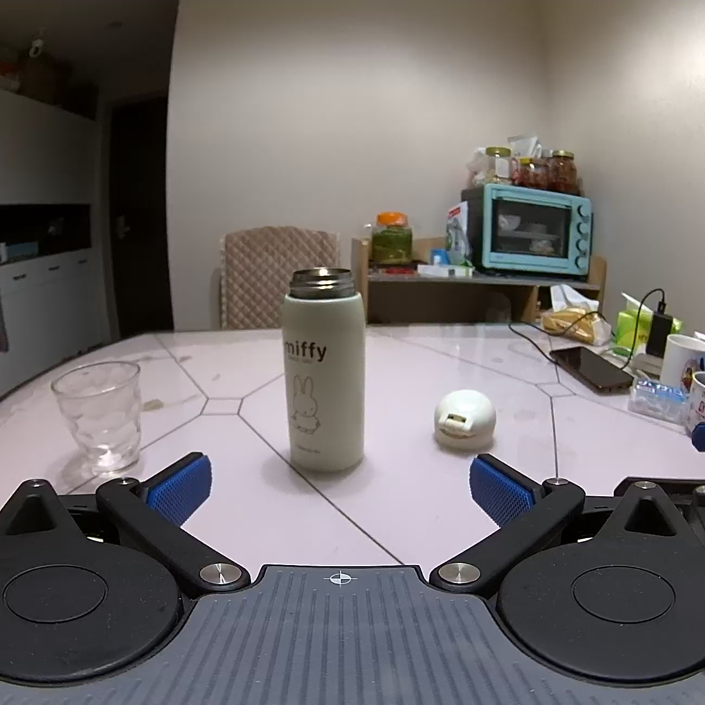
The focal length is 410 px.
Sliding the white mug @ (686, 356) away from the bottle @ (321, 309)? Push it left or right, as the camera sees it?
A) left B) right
B
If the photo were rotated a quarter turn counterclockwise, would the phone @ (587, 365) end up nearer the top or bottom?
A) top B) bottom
A
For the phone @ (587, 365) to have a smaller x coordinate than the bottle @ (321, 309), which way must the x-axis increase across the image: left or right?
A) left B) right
A
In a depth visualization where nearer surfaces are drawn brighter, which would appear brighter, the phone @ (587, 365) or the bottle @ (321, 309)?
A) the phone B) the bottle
B
